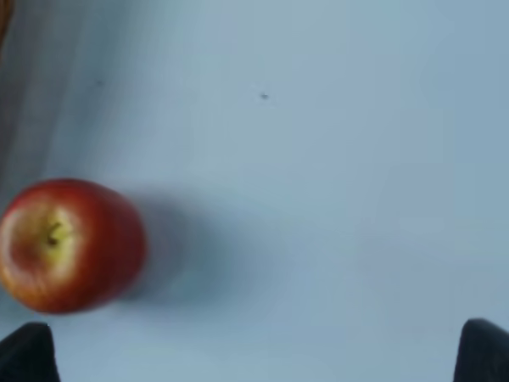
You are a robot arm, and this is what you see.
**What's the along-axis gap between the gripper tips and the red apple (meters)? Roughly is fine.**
Still 0.14 m.

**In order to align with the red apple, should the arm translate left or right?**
Pretty sure it's left.

